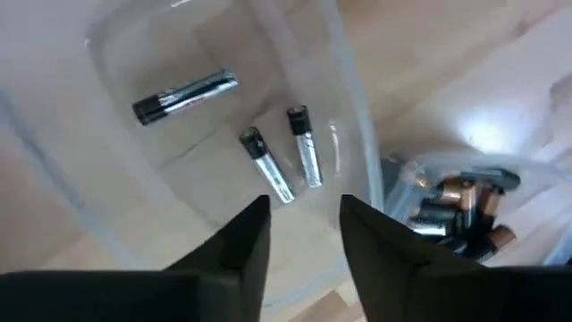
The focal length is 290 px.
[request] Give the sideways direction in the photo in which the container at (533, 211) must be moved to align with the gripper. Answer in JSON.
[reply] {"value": "left"}
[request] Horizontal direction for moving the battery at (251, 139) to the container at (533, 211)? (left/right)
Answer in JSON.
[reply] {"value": "right"}
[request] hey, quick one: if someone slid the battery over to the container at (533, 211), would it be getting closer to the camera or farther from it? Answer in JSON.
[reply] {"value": "farther"}
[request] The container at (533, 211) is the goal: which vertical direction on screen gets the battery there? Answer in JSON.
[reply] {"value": "down"}
